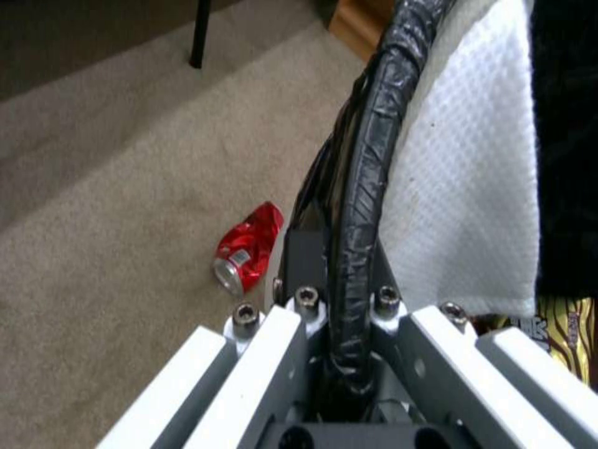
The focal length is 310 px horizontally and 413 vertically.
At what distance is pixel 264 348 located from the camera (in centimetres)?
7.4

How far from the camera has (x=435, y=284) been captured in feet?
0.488

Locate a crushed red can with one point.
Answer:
(249, 246)

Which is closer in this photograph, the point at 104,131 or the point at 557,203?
the point at 557,203

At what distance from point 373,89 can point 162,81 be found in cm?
61.4

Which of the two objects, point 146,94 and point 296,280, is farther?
point 146,94

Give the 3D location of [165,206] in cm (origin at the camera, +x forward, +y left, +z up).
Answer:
(47.5, 20.7, 1.8)

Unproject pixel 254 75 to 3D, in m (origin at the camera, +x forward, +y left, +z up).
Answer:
(0.755, 0.106, 0.273)

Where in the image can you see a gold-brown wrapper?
(560, 337)

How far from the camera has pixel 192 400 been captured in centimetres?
6.6

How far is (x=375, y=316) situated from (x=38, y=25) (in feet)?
2.309

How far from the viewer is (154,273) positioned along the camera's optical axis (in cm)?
41.9

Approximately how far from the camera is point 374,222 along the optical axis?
90 mm

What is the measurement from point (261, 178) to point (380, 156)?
1.703 ft

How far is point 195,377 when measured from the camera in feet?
0.223

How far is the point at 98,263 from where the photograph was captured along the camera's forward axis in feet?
1.291

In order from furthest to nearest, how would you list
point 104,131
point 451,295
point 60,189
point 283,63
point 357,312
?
point 283,63
point 104,131
point 60,189
point 451,295
point 357,312

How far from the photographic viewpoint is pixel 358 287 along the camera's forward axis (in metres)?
0.088

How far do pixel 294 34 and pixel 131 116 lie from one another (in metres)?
0.603
